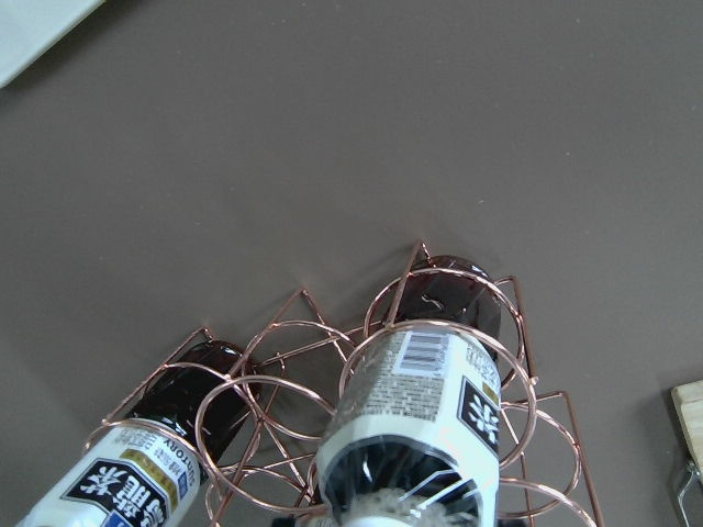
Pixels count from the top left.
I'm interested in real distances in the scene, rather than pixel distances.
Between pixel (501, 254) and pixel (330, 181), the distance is 5in.
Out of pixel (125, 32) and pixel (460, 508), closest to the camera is pixel (460, 508).
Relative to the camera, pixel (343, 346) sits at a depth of 14in.
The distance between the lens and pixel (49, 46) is 12in.
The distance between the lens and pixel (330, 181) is 12in.
